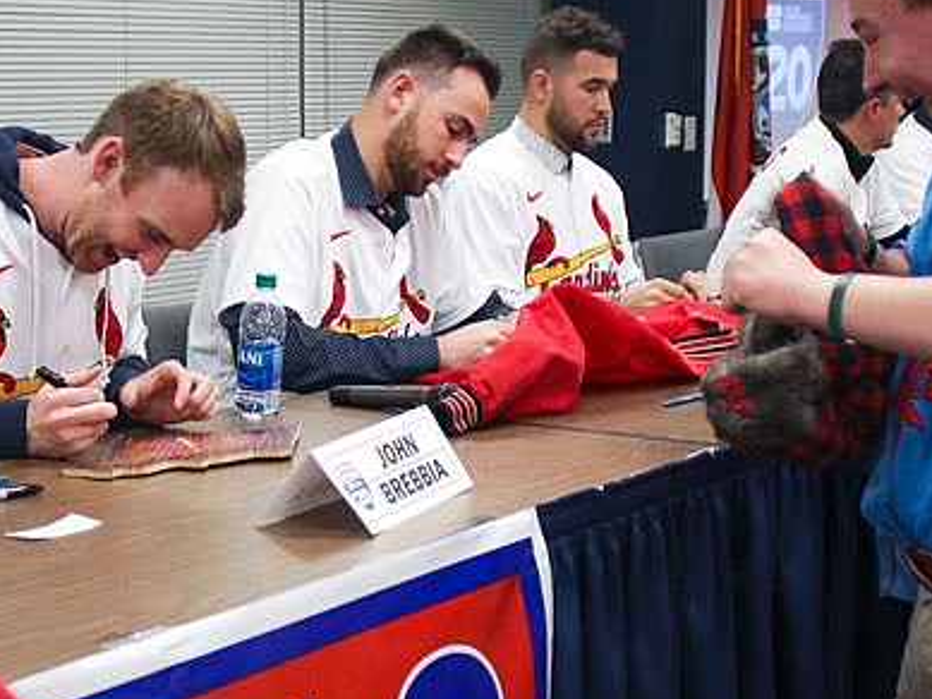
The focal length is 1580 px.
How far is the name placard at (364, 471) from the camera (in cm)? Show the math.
Edges: (260, 526), (449, 439)
Real size ≈ 24.4 cm
Size in pixels = √((449 - 260)² + (526 - 439)²) = 208 px
Depth = focal length · real size / size in pixels = 1580 · 24.4 / 208 = 185.3 cm
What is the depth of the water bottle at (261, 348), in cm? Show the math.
Edges: (265, 272), (255, 422)
Real size ≈ 22.7 cm
Size in pixels = √((265 - 255)² + (422 - 272)²) = 150 px
Depth = focal length · real size / size in pixels = 1580 · 22.7 / 150 = 239.1 cm
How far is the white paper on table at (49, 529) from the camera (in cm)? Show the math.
Edges: (14, 539), (95, 518)
Real size ≈ 9.3 cm
Size in pixels = √((95 - 14)² + (539 - 518)²) = 84 px
Depth = focal length · real size / size in pixels = 1580 · 9.3 / 84 = 174.9 cm
